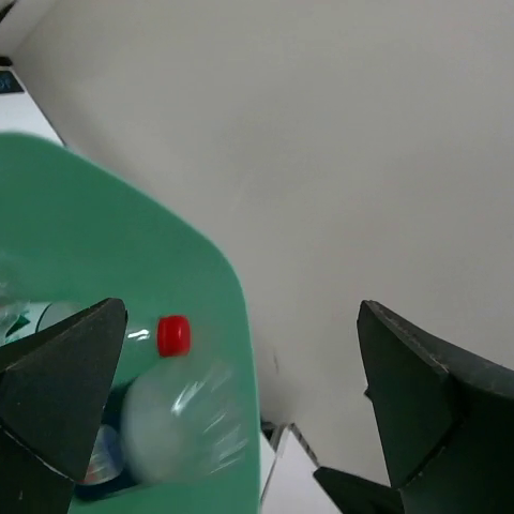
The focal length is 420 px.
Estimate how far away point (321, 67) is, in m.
0.487
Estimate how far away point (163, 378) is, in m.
0.312
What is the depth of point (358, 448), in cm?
75.3
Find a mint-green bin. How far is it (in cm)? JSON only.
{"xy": [18, 208], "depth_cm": 24.5}
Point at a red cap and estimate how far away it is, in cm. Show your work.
Pixel: (172, 327)
Edges: (173, 316), (173, 356)
Span in pixels = 356 - 316 = 40 px
Real span ~ 2.9 cm
Distance from the camera = focal length * real span / span in pixels = 420 * 2.9 / 40 = 30.4 cm
